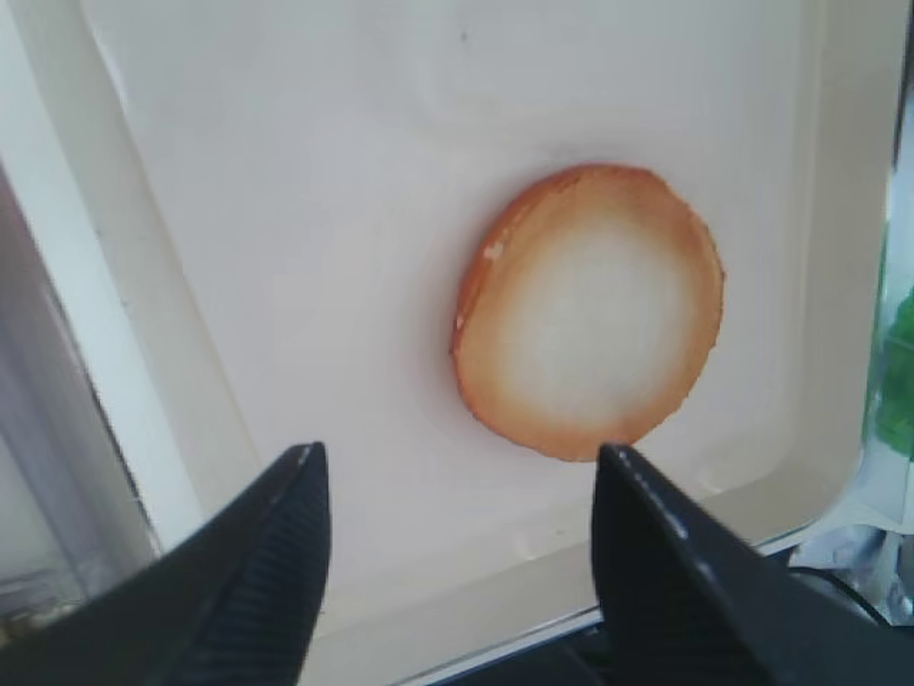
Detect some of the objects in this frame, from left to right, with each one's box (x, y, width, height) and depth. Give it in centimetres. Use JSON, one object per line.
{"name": "white plastic tray", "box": [0, 0, 907, 685], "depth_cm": 19.9}
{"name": "clear plastic object", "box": [0, 170, 154, 476], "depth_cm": 21.4}
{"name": "orange round slice", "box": [451, 164, 273, 298], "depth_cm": 24.3}

